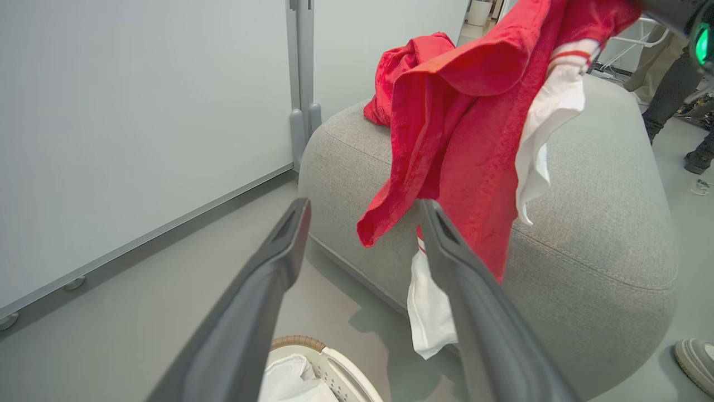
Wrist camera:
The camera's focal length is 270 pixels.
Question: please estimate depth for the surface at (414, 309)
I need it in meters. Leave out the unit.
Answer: 0.300

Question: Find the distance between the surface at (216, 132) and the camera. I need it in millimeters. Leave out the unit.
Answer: 578

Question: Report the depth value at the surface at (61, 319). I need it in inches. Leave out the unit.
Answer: 18.2

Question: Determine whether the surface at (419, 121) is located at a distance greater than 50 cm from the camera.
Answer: No

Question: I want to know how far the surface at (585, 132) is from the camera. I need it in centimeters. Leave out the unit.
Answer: 46.2

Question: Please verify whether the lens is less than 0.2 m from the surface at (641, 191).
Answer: No

